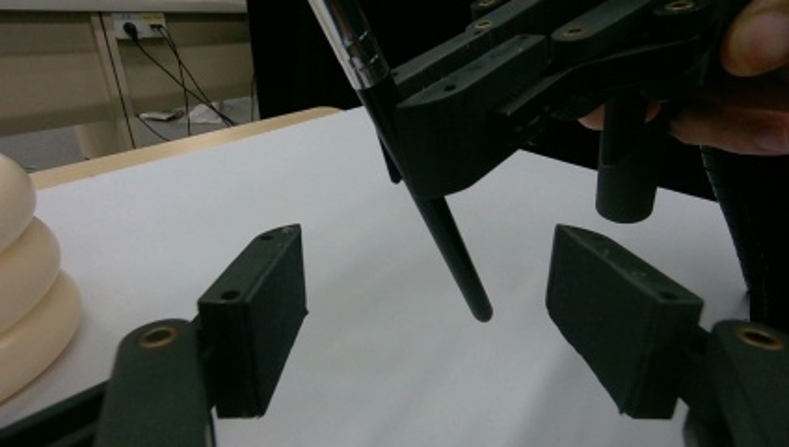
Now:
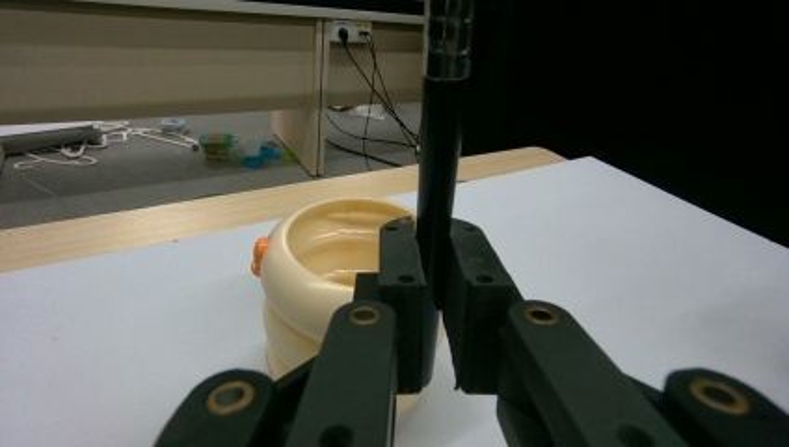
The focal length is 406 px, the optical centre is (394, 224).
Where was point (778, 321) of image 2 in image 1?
[503, 207]
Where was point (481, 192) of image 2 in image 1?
[235, 151]
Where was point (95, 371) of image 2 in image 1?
out of view
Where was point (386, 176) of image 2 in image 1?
[131, 155]
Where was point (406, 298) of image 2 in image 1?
on the gripper
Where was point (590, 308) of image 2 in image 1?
[323, 233]
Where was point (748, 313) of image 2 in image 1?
[480, 207]
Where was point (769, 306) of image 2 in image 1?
[499, 198]
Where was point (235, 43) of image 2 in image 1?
out of view
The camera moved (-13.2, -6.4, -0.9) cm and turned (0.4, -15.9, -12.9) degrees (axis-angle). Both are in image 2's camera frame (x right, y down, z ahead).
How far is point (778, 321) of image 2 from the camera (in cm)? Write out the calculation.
Match in image 1: (503, 207)
Lens distortion: small
With the camera's turn undone = (503, 207) rotated by (-0.4, 15.9, 12.9) degrees = (637, 250)
Shift in x = 637 − 778 = -141 px
Pixels from centre = 637 − 394 = 243 px
Depth = (focal length × move right − pixels from centre × move ahead) ÷ shift = (406 × (-13.2) − 243 × (-0.9)) ÷ (-141) = (-5359.2 − (-218.7)) ÷ (-141) = -5140.5 ÷ (-141) = 36.5 cm
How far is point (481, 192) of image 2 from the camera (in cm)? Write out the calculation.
Match in image 1: (235, 151)
Lens distortion: small
With the camera's turn undone = (235, 151) rotated by (-0.4, 15.9, 12.9) degrees = (373, 139)
Shift in x = 373 − 481 = -108 px
Pixels from centre = 373 − 394 = -21 px
Depth = (focal length × move right − pixels from centre × move ahead) ÷ shift = (406 × (-13.2) − (-21) × (-0.9)) ÷ (-108) = (-5359.2 − 18.9) ÷ (-108) = -5378.1 ÷ (-108) = 49.8 cm
